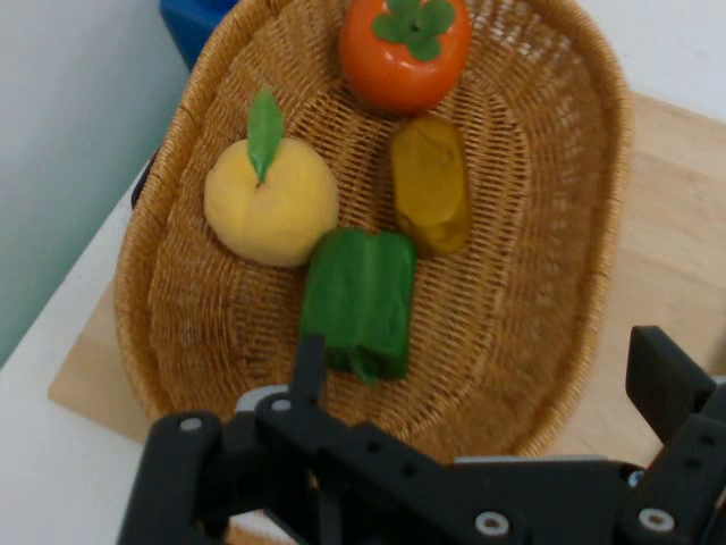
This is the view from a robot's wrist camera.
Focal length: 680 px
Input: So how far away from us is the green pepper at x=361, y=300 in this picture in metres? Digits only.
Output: 0.375
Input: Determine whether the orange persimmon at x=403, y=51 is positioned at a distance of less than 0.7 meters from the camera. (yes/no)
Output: Yes
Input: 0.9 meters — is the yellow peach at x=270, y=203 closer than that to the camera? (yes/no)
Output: Yes
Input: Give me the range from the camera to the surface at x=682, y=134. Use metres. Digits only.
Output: 0.483
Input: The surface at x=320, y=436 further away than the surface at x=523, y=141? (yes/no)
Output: No
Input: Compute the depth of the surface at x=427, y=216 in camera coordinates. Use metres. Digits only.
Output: 0.402
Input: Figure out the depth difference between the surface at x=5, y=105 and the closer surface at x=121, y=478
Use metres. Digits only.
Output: 0.099
